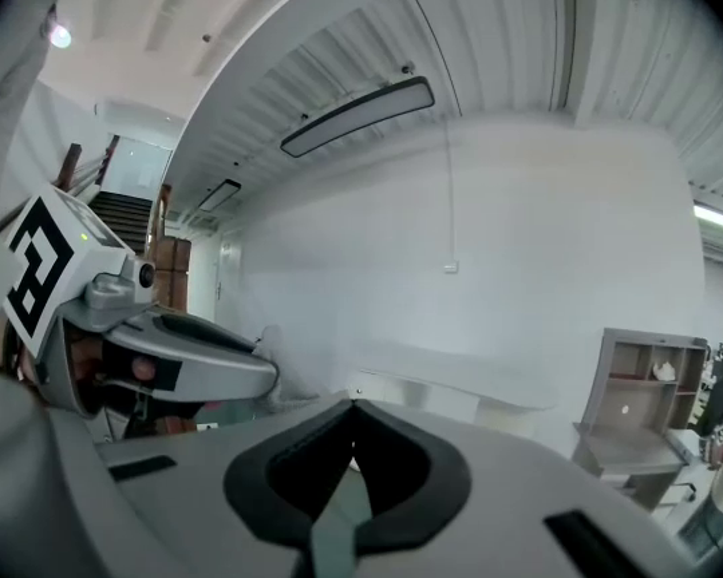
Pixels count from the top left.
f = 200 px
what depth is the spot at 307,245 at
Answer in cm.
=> About 197.7 cm.
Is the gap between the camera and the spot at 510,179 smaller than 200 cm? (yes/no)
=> Yes.
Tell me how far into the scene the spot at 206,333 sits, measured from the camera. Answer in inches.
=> About 5.0 in.
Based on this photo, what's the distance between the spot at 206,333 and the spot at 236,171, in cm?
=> About 281.0 cm.
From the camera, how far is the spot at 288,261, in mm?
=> About 2107 mm.
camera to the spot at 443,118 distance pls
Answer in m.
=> About 1.342 m.
